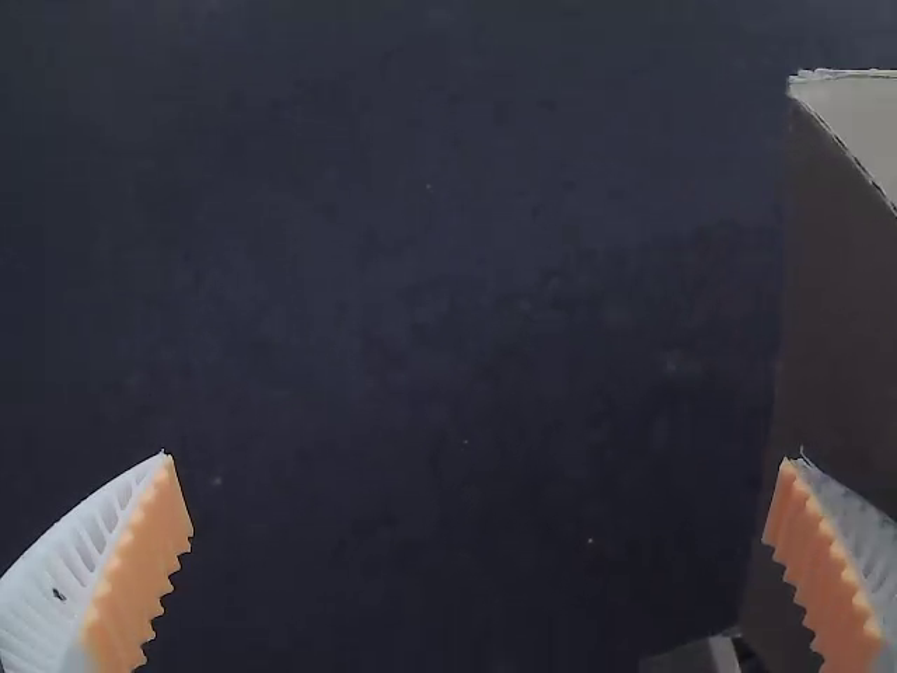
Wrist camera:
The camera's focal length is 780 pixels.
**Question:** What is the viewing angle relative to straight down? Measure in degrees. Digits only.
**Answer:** 29

